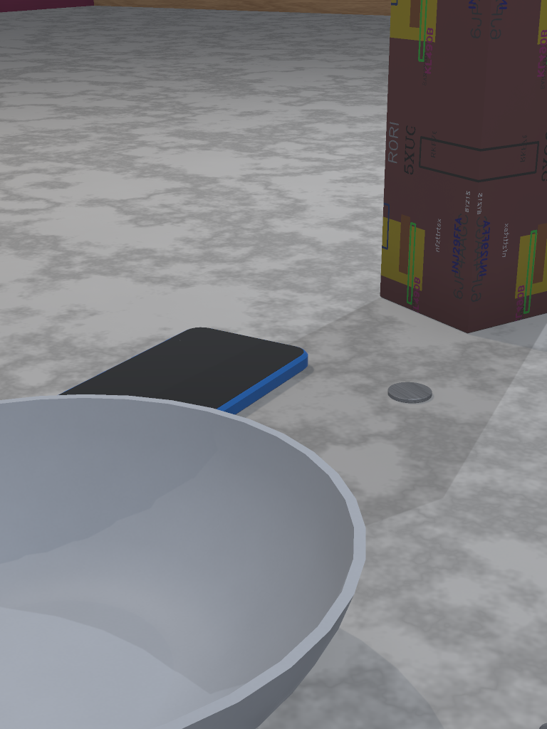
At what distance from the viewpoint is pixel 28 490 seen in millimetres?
340

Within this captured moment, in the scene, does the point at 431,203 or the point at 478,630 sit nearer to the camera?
the point at 478,630

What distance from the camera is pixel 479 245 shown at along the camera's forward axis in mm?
529

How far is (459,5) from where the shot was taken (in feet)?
1.644

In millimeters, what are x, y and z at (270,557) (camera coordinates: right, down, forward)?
(-1, 57, 306)

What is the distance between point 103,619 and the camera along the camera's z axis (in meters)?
0.309

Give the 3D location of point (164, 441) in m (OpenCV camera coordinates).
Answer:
(-0.036, 0.025, 0.341)

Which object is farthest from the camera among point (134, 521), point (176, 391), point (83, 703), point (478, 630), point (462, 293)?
point (462, 293)

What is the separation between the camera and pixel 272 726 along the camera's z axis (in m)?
0.272

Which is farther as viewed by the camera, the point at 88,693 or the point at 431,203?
the point at 431,203

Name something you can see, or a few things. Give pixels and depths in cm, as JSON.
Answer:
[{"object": "coin", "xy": [409, 392], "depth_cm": 46.9}]

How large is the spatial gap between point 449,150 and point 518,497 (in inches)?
8.38

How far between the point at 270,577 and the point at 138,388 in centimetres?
17.6

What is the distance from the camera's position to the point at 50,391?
477 millimetres

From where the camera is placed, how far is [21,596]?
0.319 metres

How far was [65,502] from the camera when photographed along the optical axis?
341 millimetres

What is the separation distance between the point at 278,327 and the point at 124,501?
232 mm

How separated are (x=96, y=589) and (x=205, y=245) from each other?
16.27 inches
